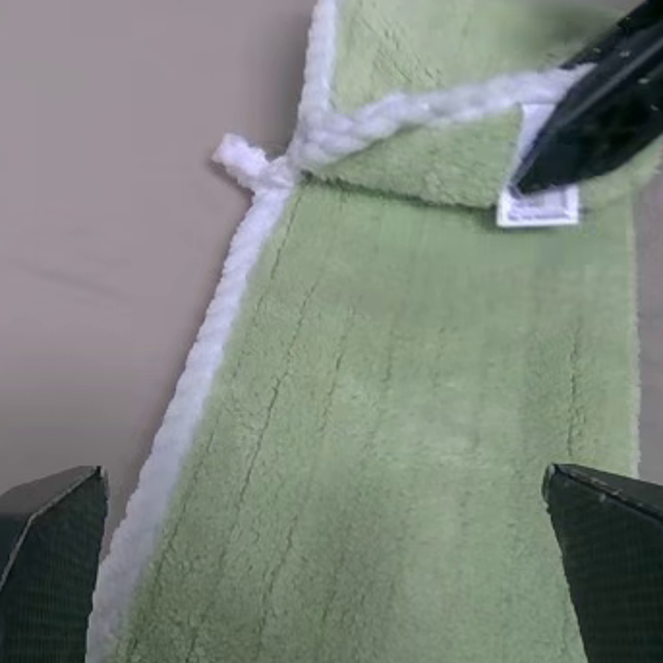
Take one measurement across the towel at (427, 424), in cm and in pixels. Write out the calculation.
Real size ~ 11.9 cm
Endpoints: (166, 417), (635, 430)
Size in pixels = sqrt((635 - 166)**2 + (430 - 417)**2) = 469 px
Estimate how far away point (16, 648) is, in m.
0.070
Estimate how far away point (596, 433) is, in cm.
19.3
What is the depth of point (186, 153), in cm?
24.6
